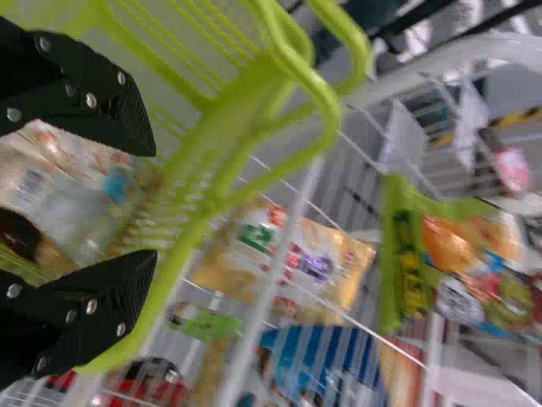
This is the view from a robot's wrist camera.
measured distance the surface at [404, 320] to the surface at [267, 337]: 214 millimeters
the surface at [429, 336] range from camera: 393 millimeters
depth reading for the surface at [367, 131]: 2198 millimeters
